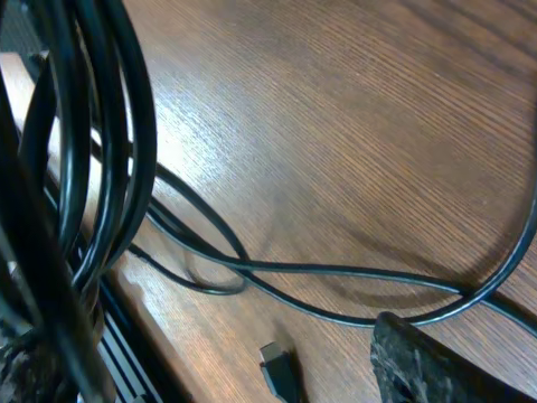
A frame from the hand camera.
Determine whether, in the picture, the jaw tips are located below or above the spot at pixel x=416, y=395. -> Above
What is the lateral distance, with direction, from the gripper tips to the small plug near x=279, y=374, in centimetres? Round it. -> Right by 3 cm
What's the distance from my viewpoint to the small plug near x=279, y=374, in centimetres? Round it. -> 24 cm
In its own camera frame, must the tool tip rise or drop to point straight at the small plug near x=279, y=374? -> Down
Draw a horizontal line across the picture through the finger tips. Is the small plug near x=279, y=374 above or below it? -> Below
